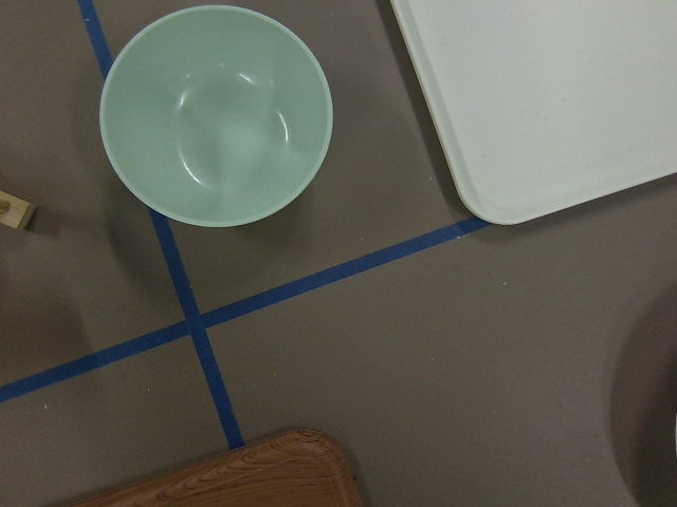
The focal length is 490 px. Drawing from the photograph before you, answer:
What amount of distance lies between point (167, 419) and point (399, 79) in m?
0.281

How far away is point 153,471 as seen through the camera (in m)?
0.317

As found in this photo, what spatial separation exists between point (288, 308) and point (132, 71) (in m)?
0.175

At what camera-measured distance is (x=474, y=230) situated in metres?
0.342

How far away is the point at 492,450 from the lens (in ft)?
1.080

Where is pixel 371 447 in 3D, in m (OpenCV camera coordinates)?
(0.022, 0.127, 0.326)

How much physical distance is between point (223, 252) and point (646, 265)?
0.972 feet

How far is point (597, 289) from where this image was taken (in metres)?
0.343

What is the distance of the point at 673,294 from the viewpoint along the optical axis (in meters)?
0.345

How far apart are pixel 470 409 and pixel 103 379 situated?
24.4 centimetres

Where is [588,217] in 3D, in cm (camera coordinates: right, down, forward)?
(17.7, -2.7, 34.7)

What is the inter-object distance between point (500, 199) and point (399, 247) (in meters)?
0.079

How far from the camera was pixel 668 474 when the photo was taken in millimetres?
333

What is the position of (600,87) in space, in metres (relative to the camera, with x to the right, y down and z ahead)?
(0.189, -0.122, 0.354)

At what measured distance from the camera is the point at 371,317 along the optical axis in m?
0.334

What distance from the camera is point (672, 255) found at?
34.8 centimetres

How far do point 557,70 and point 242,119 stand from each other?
0.228 meters

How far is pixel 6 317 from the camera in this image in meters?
0.322

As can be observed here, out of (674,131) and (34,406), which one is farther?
(674,131)

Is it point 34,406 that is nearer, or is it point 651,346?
point 34,406

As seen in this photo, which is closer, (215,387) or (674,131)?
(215,387)
